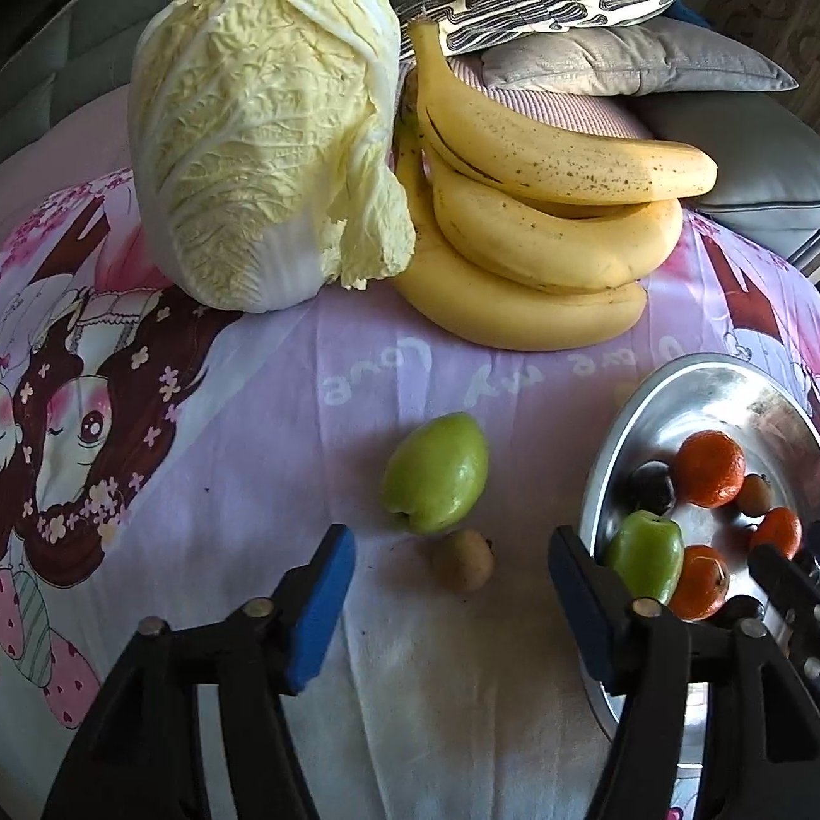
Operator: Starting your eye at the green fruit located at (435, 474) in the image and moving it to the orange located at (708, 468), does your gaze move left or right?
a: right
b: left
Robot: a: right
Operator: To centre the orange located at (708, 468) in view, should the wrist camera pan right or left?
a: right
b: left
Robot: a: right
